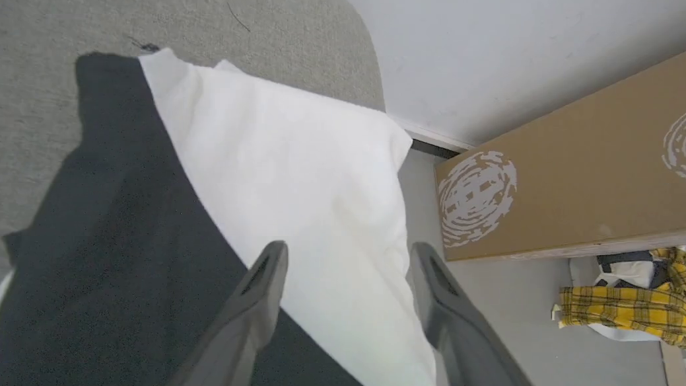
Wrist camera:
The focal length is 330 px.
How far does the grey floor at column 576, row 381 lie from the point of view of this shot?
0.917 m from the camera.

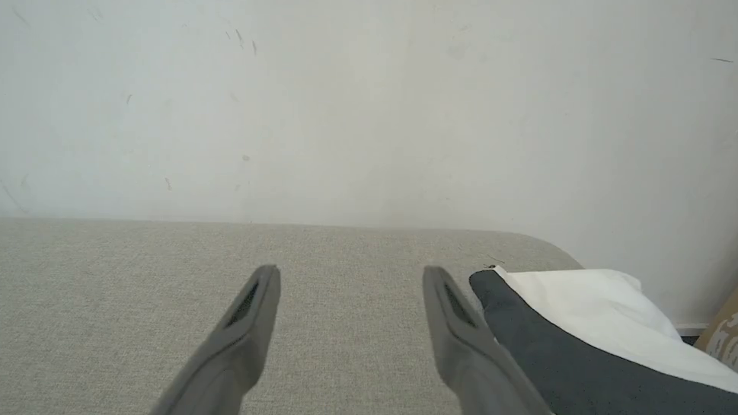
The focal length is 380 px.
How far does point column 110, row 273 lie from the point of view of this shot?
0.337 m from the camera.

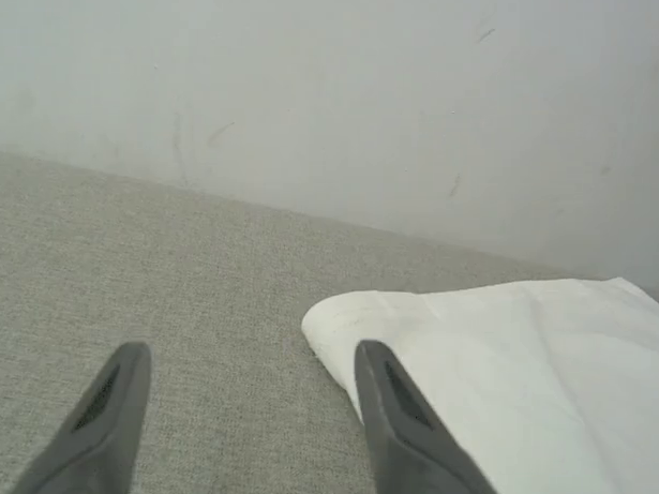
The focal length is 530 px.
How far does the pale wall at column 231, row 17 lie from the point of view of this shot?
0.431 m from the camera.

